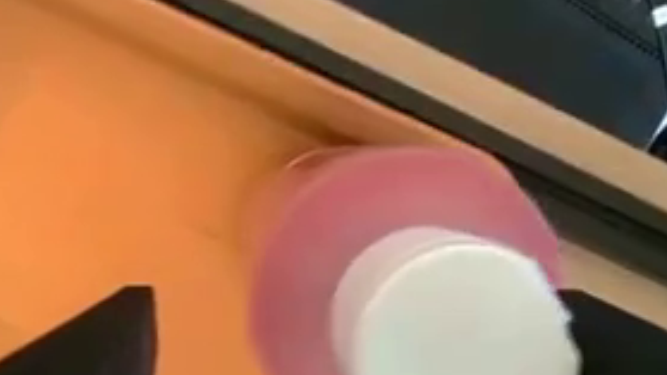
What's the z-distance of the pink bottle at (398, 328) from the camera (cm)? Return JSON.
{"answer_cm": 9.1}
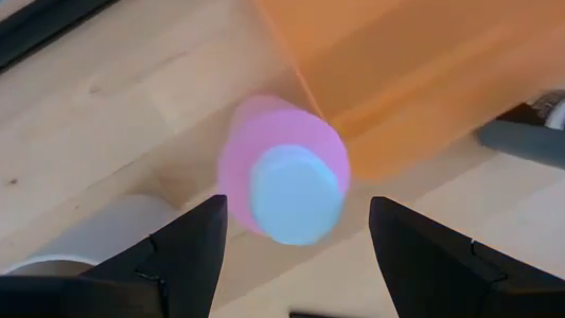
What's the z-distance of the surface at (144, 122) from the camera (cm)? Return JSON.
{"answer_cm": 24.7}
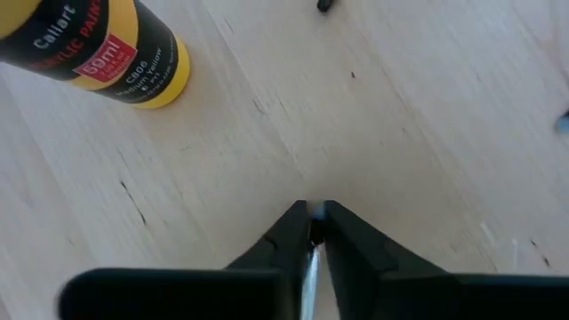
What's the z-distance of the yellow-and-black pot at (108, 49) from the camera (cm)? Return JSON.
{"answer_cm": 7.3}
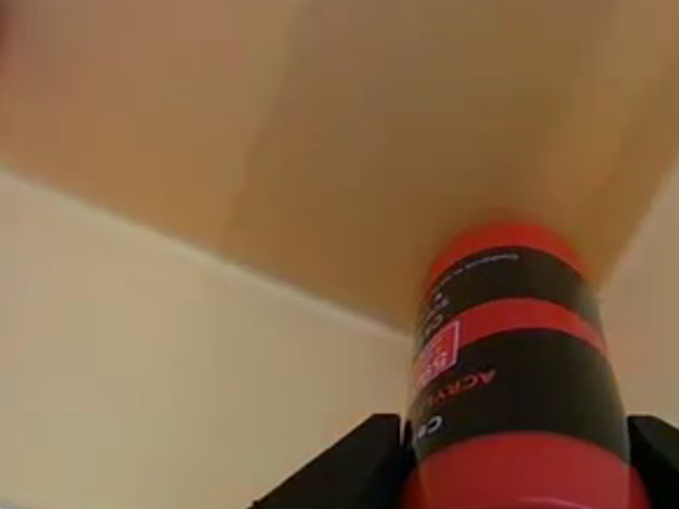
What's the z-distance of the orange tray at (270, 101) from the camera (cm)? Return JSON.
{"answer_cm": 13.6}
